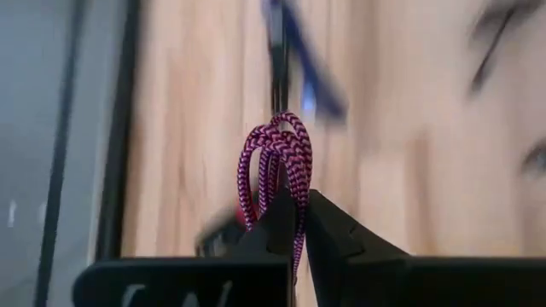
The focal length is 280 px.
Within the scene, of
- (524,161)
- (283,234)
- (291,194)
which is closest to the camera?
(283,234)

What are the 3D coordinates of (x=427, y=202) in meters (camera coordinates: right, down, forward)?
(0.142, 0.043, 0.255)

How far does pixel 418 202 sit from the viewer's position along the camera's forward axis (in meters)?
0.26

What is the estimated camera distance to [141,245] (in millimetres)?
297

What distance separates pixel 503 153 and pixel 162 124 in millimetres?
347

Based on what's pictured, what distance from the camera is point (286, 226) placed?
2.92 inches

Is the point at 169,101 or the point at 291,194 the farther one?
the point at 169,101

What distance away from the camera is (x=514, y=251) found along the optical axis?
0.24 meters

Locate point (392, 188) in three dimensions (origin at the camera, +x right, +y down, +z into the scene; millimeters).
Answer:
(112, 31, 262)

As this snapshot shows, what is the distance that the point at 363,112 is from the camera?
27.9 centimetres

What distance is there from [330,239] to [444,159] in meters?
0.24

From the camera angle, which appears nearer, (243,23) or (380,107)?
(380,107)

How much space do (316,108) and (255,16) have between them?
0.449ft

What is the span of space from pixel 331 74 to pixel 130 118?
0.23 metres

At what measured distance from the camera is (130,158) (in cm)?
31.6

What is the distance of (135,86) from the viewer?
33.0 centimetres

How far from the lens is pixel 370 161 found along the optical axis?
27.0 cm
